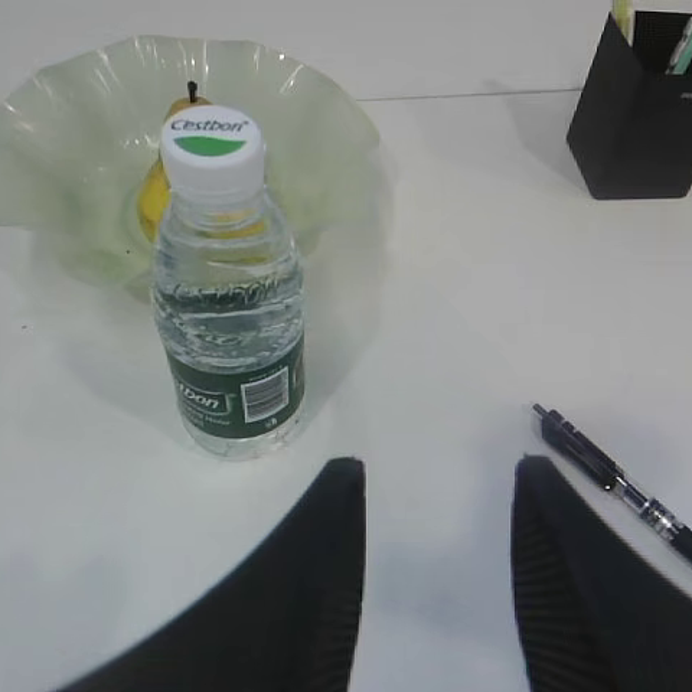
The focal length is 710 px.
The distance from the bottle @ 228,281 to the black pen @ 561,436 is 7.8 inches.
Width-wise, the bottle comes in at 2.1 inches.
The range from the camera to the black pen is 14.6 inches.
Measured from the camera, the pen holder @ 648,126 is 18.1 inches away.
